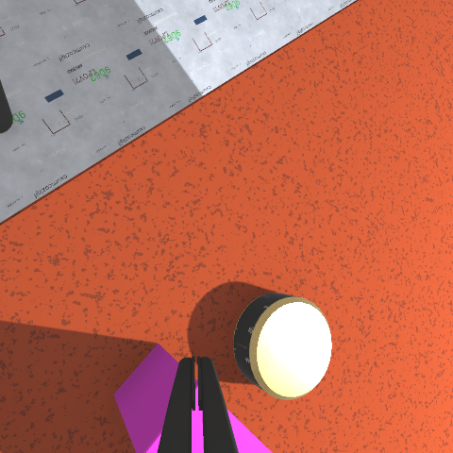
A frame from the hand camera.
gripper pushed 200 mm where it points... still short of the box at x=151, y=405?
Answer: No
How far do the fingertips need to slide left or right to match up with the can at x=282, y=344?
Answer: 73 mm right
What would it take, sideways and vertically, for the arm to point at the box at x=151, y=405?
Answer: 26 mm left, 89 mm down
